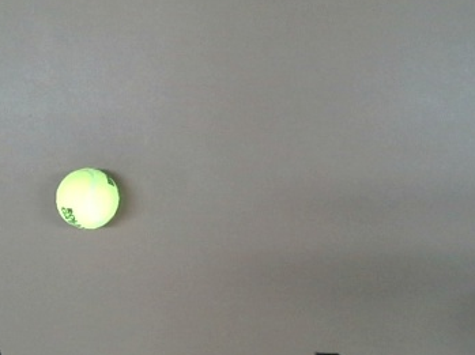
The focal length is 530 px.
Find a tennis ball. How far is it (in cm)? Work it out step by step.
Pixel: (87, 195)
Edge pixels: (60, 184), (115, 211)
Size in the image = sqrt((115 - 60)**2 + (211 - 184)**2) = 61 px
Physical size ~ 6.6 cm
Depth = focal length * physical size / size in the image = 530 * 6.6 / 61 = 57.3 cm
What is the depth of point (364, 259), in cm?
61.9
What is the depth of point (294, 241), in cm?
61.9
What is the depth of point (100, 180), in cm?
57.0
